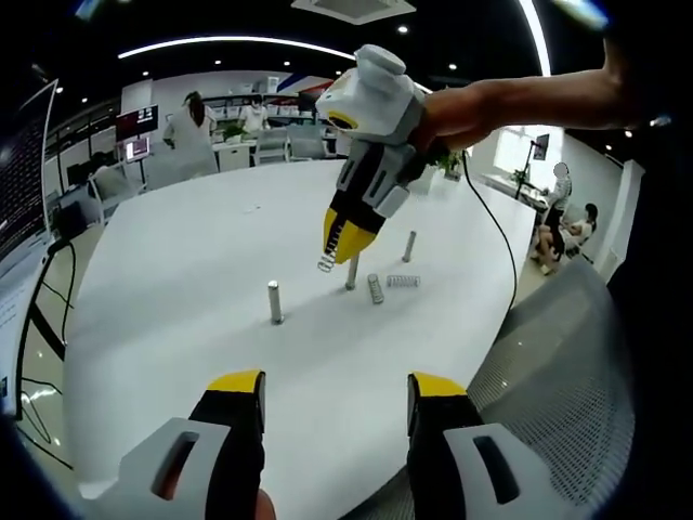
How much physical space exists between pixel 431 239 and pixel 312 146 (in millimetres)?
2175

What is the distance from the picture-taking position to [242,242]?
0.419 m

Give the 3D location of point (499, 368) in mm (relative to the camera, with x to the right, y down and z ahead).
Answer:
(241, 150, 263)

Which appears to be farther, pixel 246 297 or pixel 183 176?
pixel 183 176

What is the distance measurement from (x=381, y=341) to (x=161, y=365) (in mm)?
266

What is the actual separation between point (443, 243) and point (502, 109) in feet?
1.241

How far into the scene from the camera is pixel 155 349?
200mm

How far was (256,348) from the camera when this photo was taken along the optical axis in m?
0.236

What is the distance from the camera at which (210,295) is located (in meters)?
0.292

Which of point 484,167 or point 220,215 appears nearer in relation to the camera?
point 220,215

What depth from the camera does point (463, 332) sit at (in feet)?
0.924

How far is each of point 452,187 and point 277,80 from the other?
555.6 centimetres

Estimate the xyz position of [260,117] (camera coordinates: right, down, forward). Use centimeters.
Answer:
(-148.1, -279.9, 335.8)

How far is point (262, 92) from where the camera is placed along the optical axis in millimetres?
4071

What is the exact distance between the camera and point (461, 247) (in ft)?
1.634

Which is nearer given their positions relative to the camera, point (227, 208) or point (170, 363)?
point (170, 363)

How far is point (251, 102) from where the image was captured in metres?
4.075

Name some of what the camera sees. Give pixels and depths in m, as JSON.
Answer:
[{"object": "pins", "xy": [352, 271], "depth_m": 0.319}]
